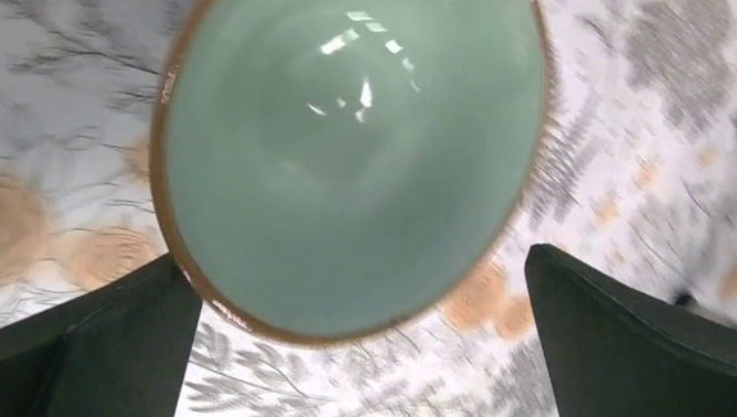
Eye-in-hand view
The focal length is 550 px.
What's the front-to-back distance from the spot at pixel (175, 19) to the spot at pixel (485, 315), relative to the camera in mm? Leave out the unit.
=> 133
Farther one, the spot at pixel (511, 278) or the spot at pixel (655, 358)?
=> spot at pixel (511, 278)
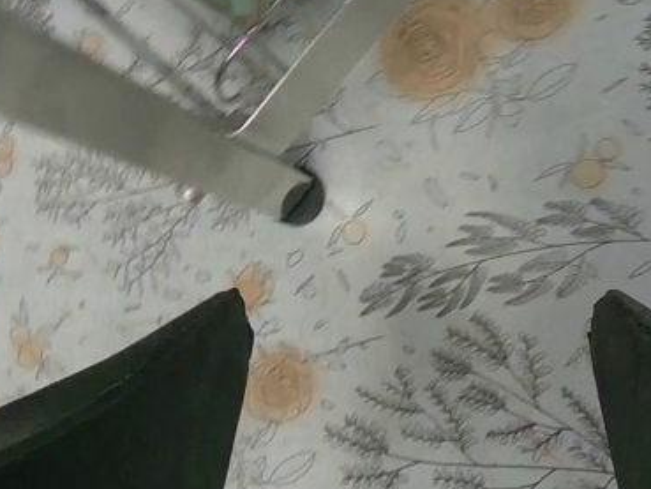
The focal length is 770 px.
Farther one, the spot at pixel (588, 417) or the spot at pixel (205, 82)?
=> spot at pixel (205, 82)
